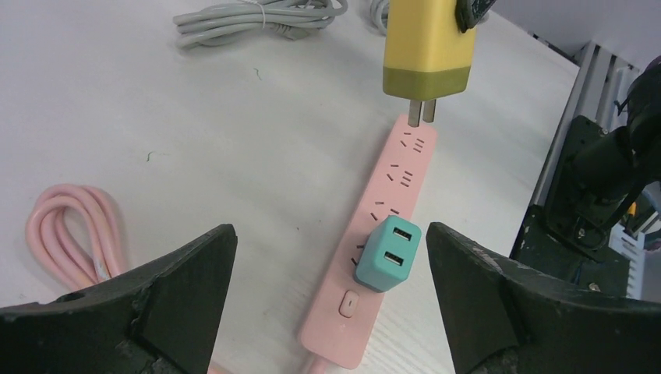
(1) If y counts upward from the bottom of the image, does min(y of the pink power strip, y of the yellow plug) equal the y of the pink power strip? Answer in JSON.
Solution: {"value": "yes"}
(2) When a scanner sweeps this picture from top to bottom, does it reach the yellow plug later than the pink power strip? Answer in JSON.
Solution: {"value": "no"}
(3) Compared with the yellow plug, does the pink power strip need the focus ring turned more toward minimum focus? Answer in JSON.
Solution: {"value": "no"}
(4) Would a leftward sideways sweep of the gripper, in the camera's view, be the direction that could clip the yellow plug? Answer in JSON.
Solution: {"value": "no"}
